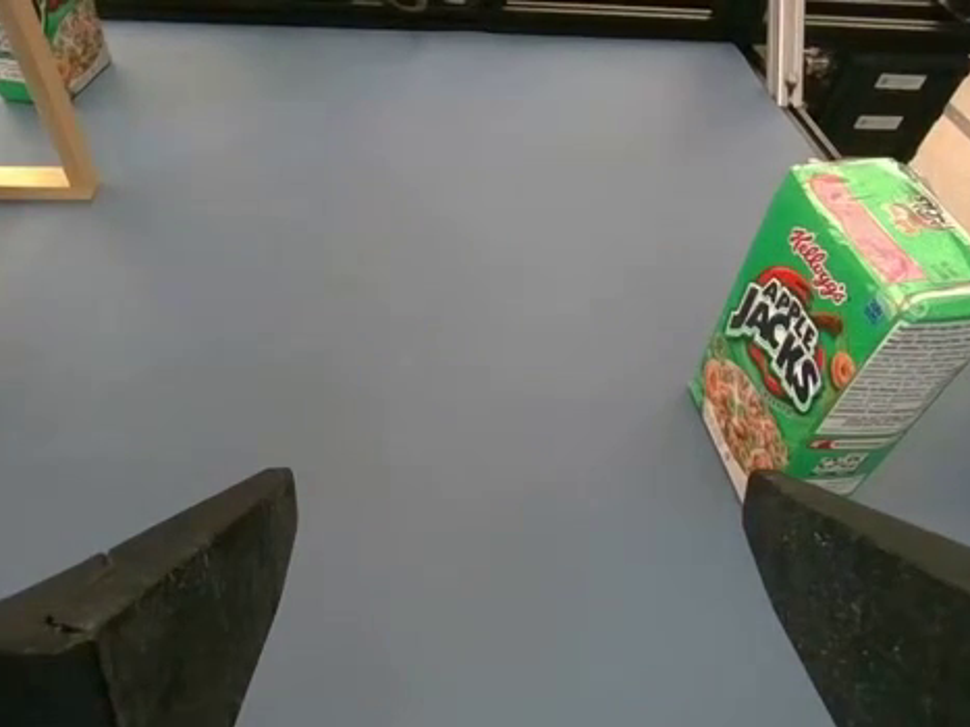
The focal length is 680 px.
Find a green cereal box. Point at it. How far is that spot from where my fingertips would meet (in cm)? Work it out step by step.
Where the fingertips would meet: pixel (525, 498), depth ≈ 11.0 cm
Green cereal box: pixel (869, 302), depth ≈ 19.7 cm
Ahead = object depth - fingertip depth = 19.7 - 11.0 = 8.7 cm
Right of the fingertips ≈ 11.0 cm
Down from the fingertips ≈ -4.2 cm
Total distance = √(ahead² + right² + down²) = √(8.7² + 11.0² + (-4.2)²) = 14.6 cm
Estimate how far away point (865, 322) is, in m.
0.200
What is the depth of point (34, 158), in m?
0.404
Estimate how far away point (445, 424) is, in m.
0.301
